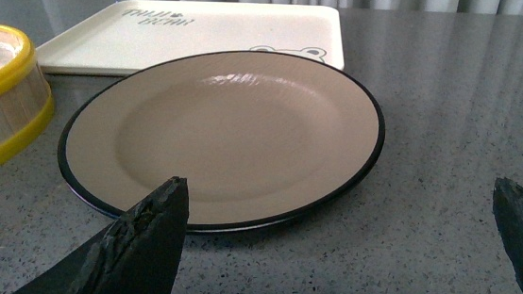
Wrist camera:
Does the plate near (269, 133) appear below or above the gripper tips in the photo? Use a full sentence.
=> In the photo, the plate near (269, 133) is above the gripper tips.
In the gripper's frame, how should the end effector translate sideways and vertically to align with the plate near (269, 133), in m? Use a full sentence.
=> The sideways and vertical offset from the gripper's axis to the plate near (269, 133) is 0.035 metres to the left and 0.102 metres down.
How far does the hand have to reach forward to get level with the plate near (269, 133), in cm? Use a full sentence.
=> In the gripper's forward direction, the gap from the tips to the plate near (269, 133) measures 17.5 centimetres.
